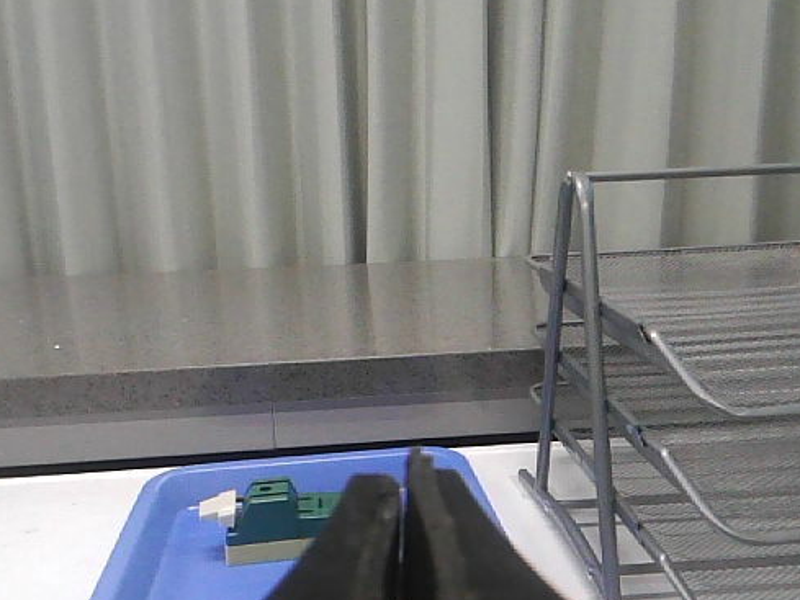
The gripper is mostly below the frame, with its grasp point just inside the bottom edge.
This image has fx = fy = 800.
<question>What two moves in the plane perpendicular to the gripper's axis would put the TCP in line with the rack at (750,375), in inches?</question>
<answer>right by 7.5 in, then down by 3.8 in</answer>
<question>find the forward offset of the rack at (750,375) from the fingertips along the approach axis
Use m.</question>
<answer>0.296 m</answer>
